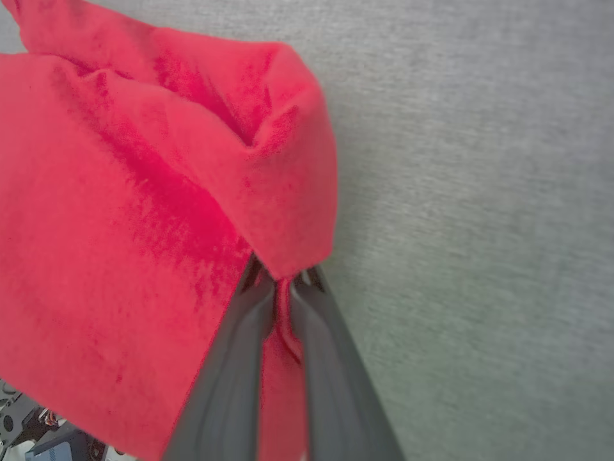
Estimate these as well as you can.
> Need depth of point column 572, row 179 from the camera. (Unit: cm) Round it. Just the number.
10
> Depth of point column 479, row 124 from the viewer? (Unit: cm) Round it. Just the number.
11
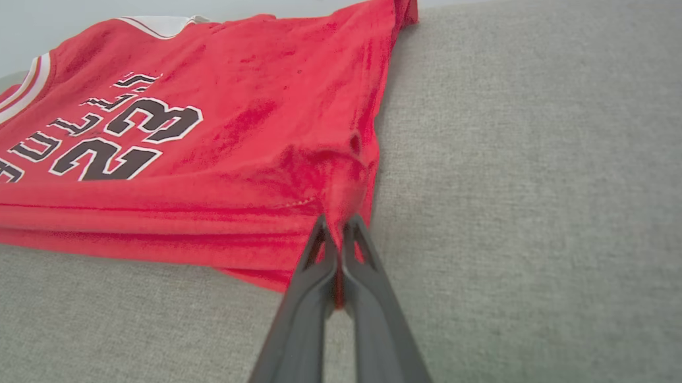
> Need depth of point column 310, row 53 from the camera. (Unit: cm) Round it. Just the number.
24
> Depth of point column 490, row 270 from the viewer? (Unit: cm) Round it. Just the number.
13
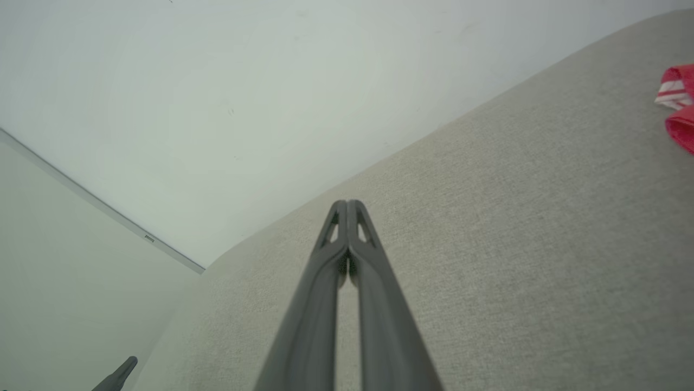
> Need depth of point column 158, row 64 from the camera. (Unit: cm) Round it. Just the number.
65
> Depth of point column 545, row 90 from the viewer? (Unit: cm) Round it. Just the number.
33
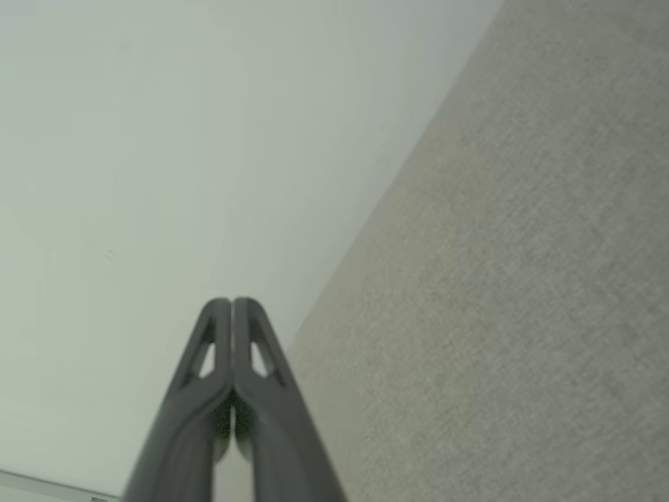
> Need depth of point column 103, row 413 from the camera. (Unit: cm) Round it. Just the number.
87
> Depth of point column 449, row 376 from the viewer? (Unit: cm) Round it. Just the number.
27
